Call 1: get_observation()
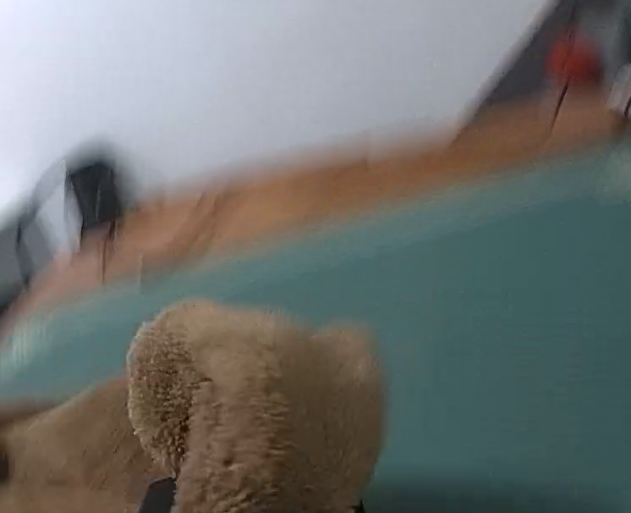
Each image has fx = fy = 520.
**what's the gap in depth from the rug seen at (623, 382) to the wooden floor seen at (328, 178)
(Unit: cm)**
39.3 cm.

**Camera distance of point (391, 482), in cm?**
Somewhere near 22.3 cm.

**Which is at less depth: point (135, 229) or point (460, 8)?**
Closer: point (135, 229)

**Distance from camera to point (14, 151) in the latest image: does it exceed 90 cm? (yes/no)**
Yes

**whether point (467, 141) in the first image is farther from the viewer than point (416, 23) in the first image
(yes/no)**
No

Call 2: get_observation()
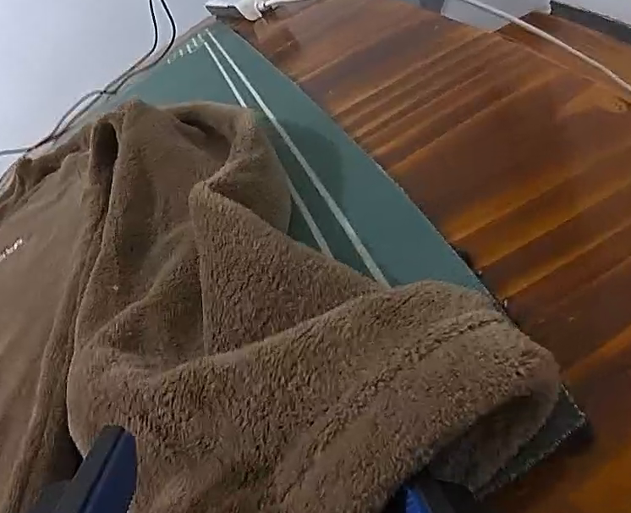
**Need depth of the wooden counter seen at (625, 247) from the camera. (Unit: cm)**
Estimated at 13.7 cm.

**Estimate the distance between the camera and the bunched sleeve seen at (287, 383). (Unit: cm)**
Depth: 11.6 cm.

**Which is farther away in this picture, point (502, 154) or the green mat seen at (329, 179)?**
My answer is the green mat seen at (329, 179).

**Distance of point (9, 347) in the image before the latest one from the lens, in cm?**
Estimated at 54.0 cm.

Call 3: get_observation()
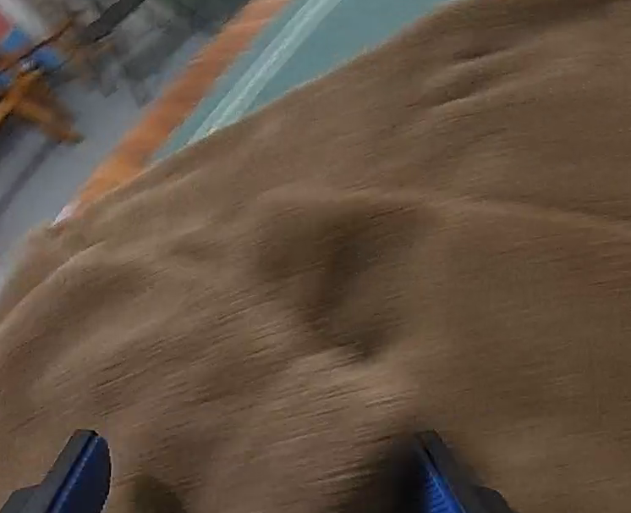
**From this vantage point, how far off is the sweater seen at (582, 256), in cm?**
10.7 cm, roughly.

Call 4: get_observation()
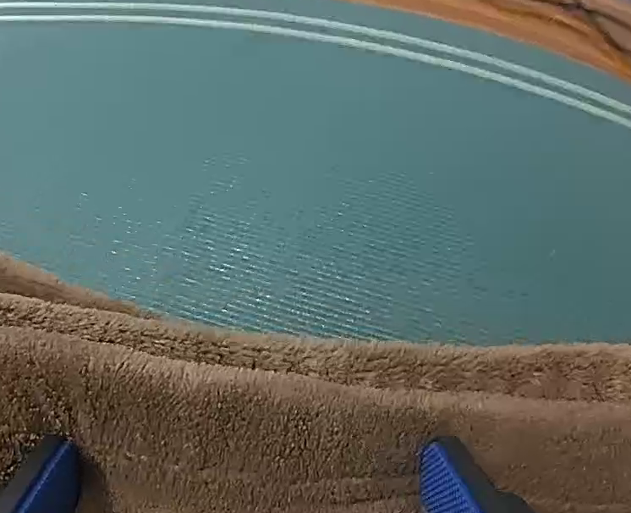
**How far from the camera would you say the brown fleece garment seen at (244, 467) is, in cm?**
About 10.6 cm from the camera.

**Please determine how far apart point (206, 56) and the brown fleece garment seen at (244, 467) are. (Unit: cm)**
Roughly 17.8 cm.

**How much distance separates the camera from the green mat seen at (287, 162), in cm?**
I'd estimate 18.3 cm.

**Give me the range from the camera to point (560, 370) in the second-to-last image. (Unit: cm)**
It's 9.7 cm away.

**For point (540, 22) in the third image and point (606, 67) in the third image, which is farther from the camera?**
Point (540, 22) in the third image is deeper.

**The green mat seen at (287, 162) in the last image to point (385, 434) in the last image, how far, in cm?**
10.5 cm or so.

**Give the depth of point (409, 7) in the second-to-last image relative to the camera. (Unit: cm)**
Estimated at 23.0 cm.

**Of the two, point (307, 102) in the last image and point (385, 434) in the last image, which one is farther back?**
That's point (307, 102) in the last image.

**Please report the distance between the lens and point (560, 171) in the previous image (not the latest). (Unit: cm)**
Looks like 12.7 cm.

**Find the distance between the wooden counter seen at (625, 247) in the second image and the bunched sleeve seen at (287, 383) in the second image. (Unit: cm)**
Roughly 10.8 cm in a straight line.

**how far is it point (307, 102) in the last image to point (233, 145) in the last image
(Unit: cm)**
Roughly 3.8 cm.

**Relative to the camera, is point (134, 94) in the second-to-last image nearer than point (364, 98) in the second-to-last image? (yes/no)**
No

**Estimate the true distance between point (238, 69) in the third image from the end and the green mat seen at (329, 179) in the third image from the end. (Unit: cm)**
26.4 cm or so.

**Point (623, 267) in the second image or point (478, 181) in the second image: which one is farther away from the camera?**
Probably point (478, 181) in the second image.

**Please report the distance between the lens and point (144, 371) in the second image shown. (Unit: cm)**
14.0 cm, roughly.

